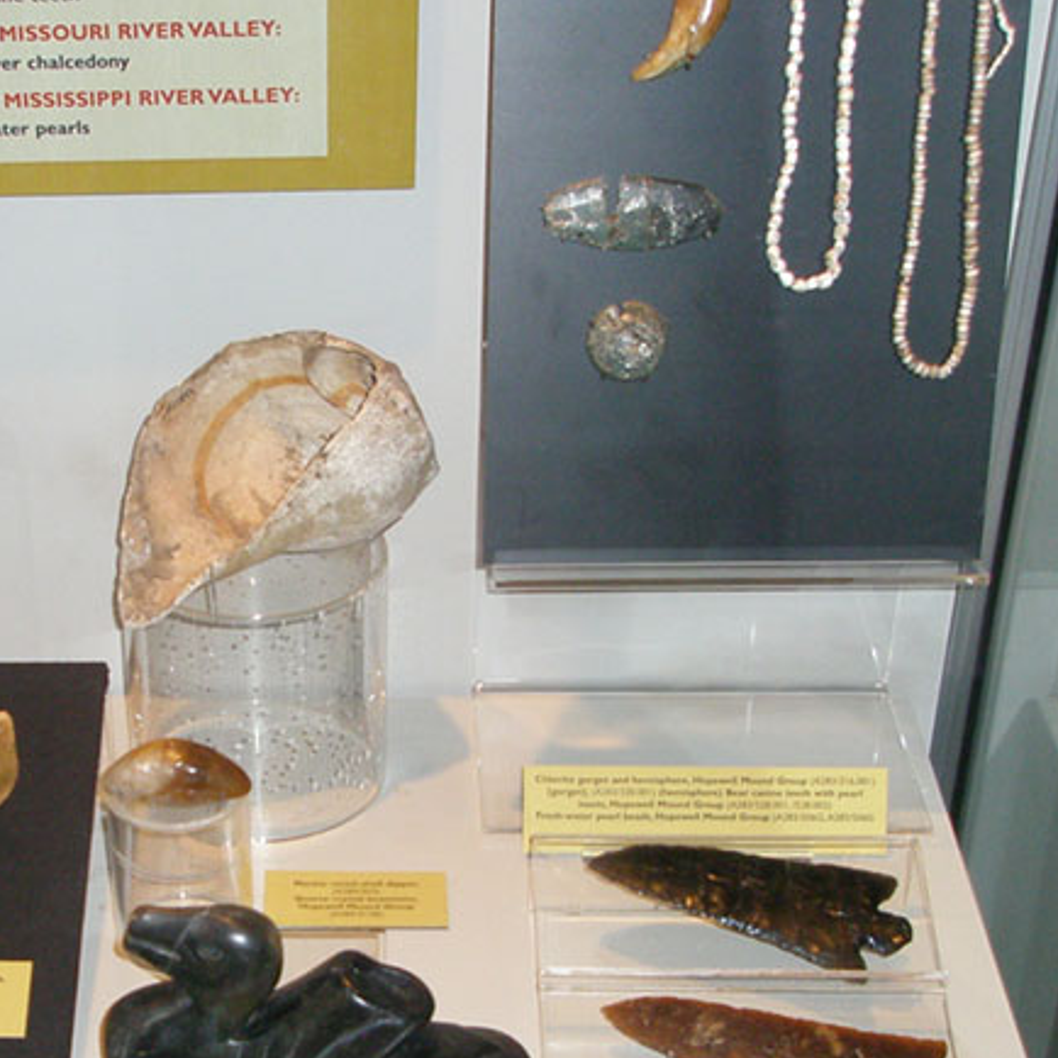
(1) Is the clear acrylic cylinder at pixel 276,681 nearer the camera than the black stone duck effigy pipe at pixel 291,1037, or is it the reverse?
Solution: the black stone duck effigy pipe
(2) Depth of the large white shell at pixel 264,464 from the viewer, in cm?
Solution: 197.7 cm
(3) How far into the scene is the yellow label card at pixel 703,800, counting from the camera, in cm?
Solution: 200.8 cm
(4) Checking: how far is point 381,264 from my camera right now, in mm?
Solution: 2037 mm
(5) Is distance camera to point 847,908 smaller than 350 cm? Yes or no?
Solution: yes
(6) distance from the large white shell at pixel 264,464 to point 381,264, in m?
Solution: 0.170 m
